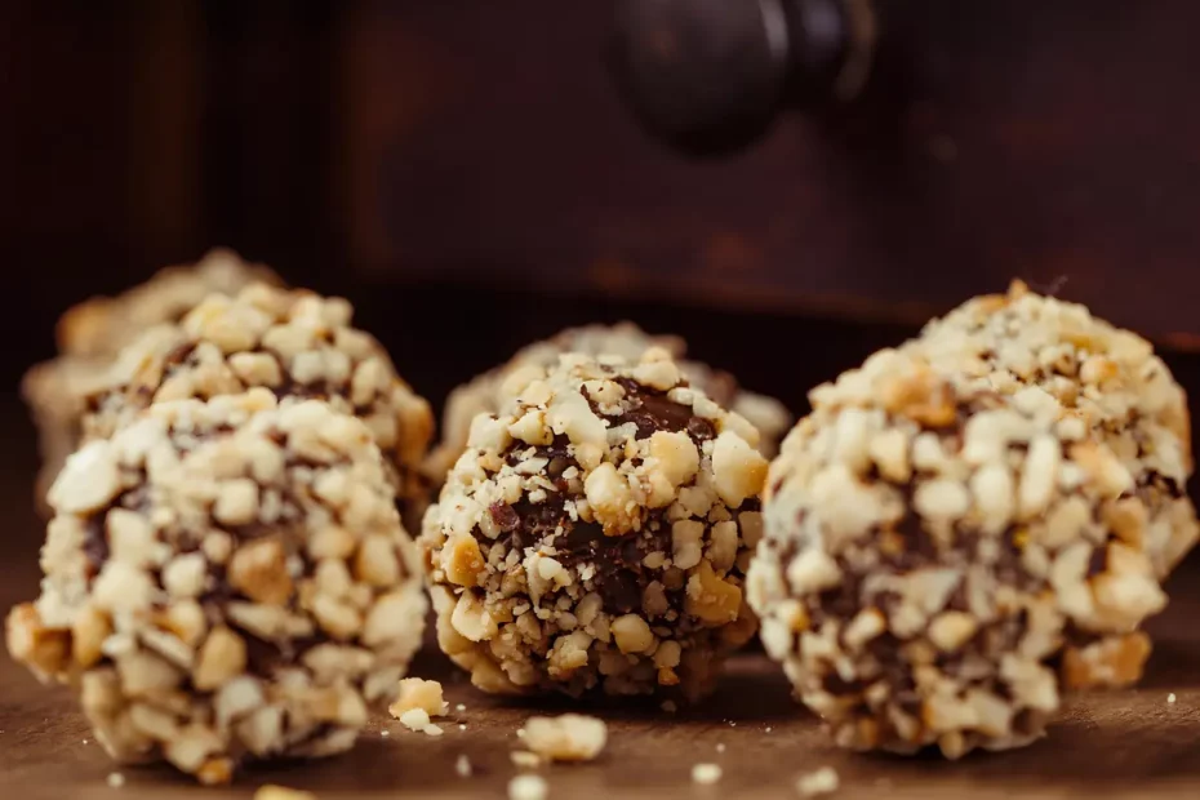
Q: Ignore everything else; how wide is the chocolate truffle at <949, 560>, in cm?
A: 3.0 cm
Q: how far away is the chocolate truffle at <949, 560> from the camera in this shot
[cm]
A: 18.9 cm
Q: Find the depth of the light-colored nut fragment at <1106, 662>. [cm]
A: 19.3 cm
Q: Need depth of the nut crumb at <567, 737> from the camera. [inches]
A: 7.8 in
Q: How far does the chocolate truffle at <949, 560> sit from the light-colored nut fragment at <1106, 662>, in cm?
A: 1.5 cm
